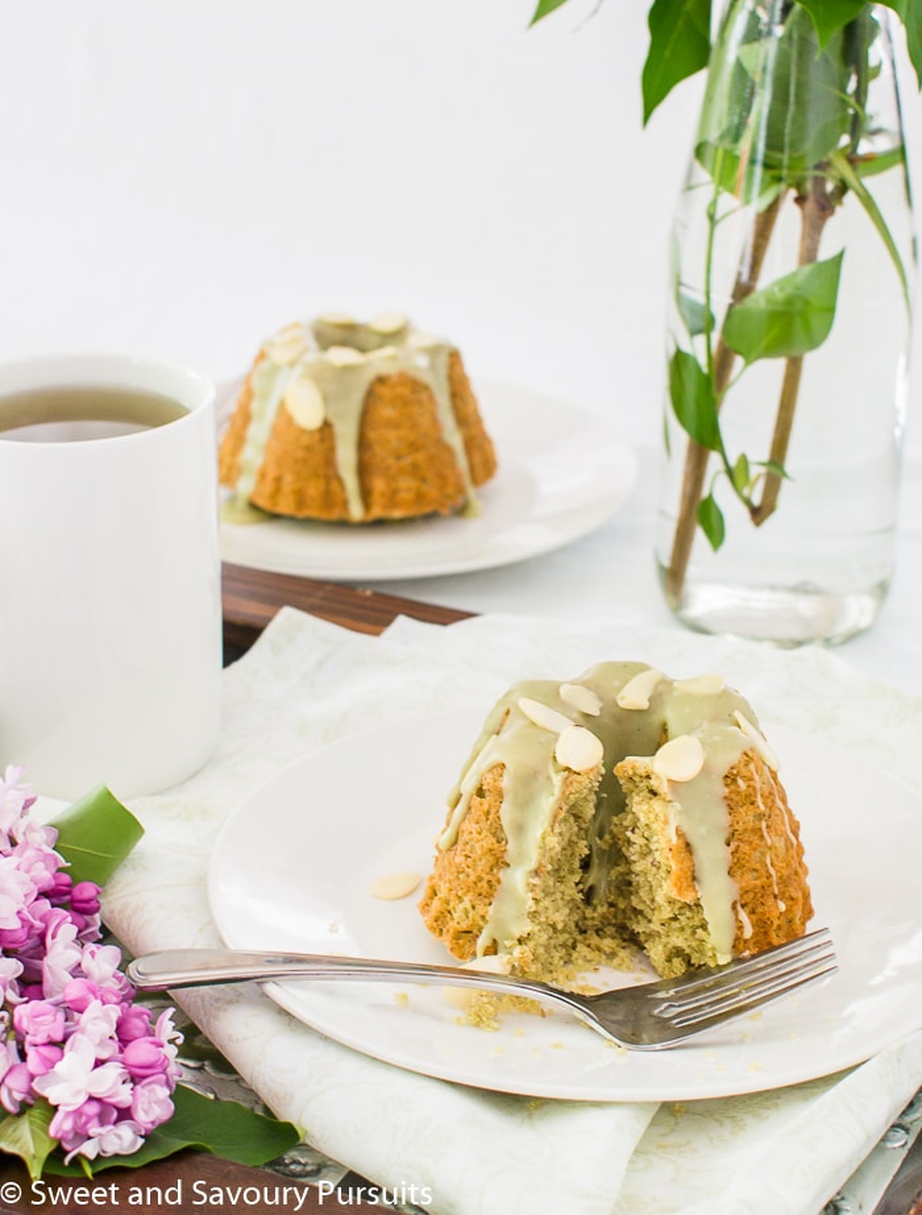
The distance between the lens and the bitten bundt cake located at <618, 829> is 684 millimeters.
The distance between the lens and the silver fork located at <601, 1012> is 641 millimeters.
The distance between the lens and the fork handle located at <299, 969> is 638 millimeters.
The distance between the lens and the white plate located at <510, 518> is 942 millimeters.
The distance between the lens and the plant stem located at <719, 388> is 827 millimeters.
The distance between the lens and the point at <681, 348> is 831 millimeters.
